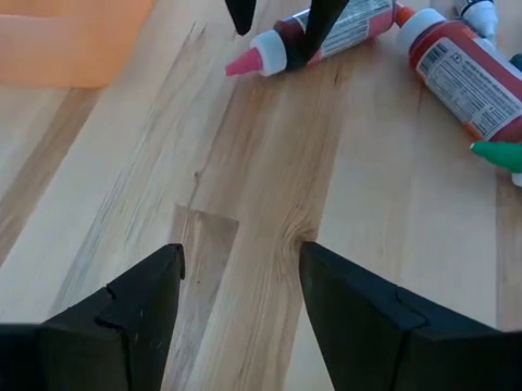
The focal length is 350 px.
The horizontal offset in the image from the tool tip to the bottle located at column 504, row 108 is 14.2 cm to the right.
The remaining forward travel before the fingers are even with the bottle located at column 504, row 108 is 9.0 cm.
